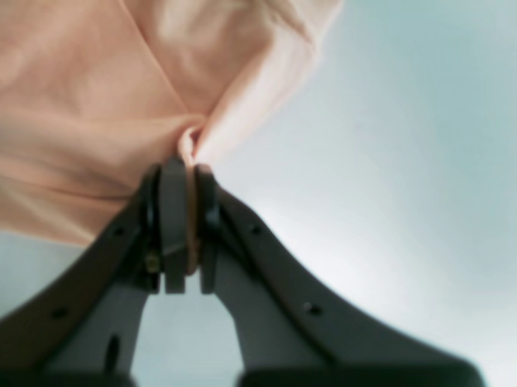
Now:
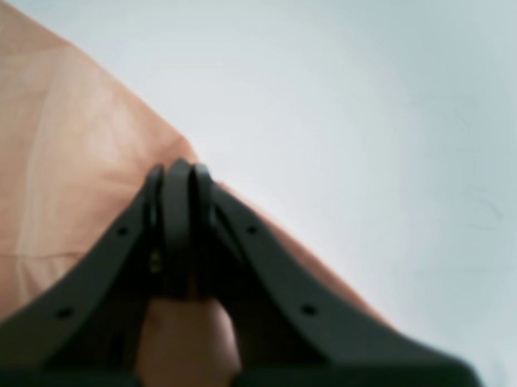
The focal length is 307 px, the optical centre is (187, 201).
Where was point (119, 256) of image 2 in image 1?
on the gripper
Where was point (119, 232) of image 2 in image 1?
on the gripper
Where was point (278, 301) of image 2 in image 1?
on the gripper
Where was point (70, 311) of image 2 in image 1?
on the gripper
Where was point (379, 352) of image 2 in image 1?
on the gripper
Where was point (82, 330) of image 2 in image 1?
on the gripper
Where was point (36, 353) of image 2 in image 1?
on the gripper
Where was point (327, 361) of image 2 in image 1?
on the gripper
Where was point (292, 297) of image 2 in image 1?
on the gripper
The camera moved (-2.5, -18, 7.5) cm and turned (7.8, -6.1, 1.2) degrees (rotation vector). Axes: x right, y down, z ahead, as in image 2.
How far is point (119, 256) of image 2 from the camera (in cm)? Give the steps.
Match in image 1: it moves with the camera, so can't triangulate
Depth ≈ 7.3 cm
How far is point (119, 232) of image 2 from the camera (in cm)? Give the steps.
Match in image 1: it moves with the camera, so can't triangulate
Depth ≈ 8.2 cm
